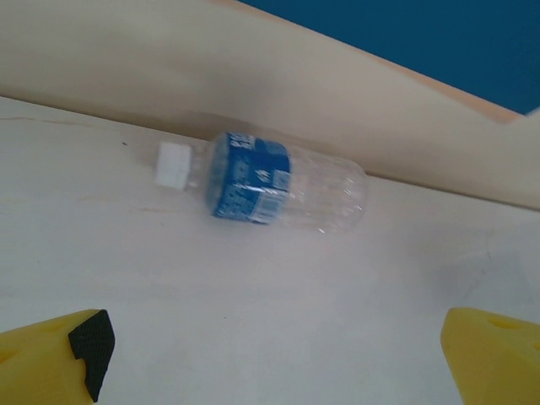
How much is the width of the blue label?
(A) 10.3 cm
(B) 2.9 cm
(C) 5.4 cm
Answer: C
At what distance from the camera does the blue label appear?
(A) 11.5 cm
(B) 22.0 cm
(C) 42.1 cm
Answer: B
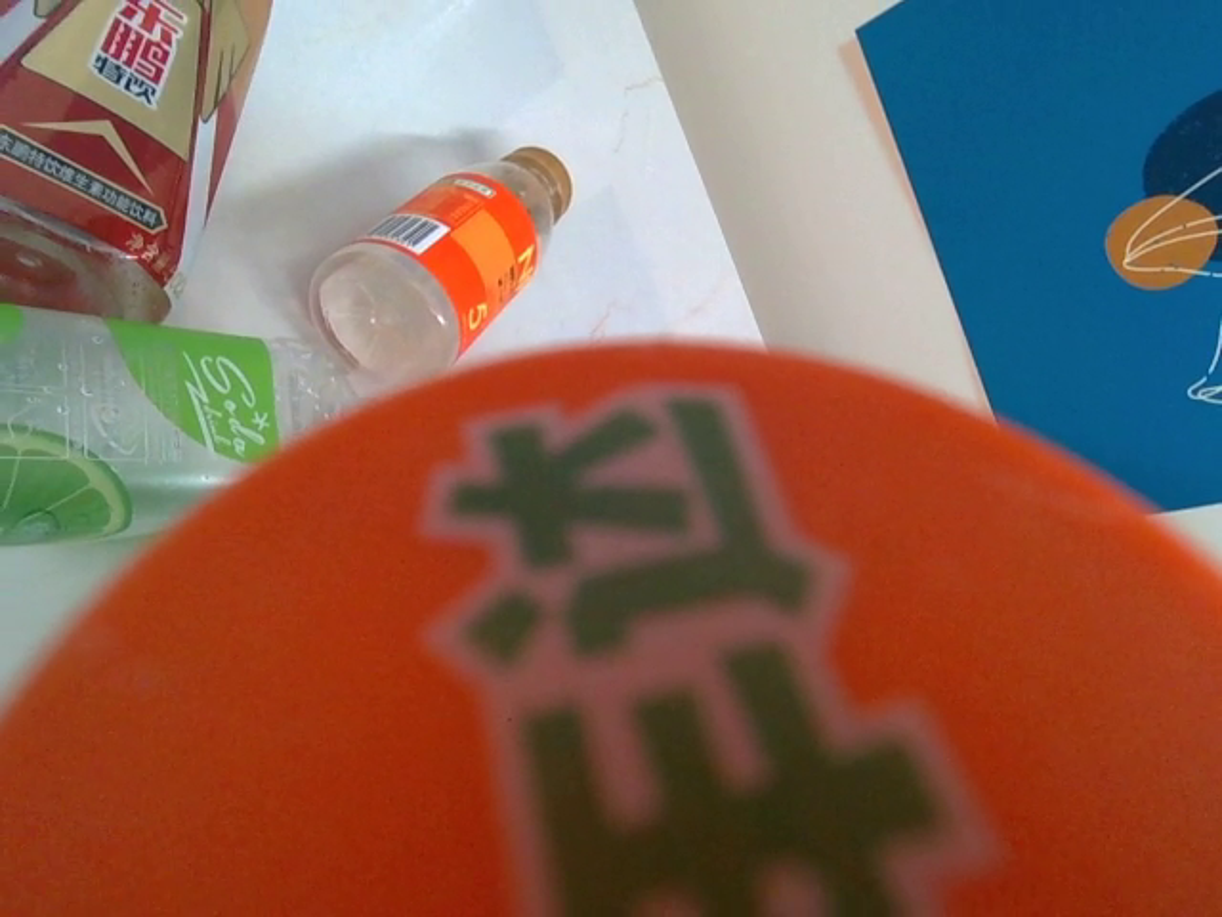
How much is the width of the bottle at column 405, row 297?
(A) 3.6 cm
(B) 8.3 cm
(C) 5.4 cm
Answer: C
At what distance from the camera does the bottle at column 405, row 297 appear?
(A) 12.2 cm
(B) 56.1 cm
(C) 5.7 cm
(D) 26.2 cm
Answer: D
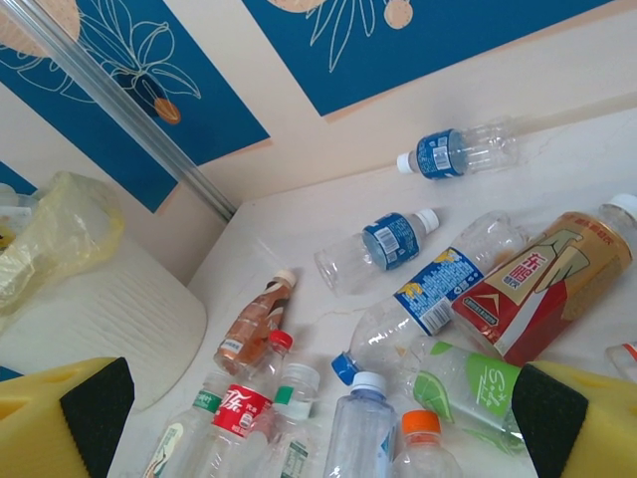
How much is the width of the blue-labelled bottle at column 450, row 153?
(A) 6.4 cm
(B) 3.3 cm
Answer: A
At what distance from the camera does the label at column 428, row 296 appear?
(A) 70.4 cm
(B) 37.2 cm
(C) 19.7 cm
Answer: B
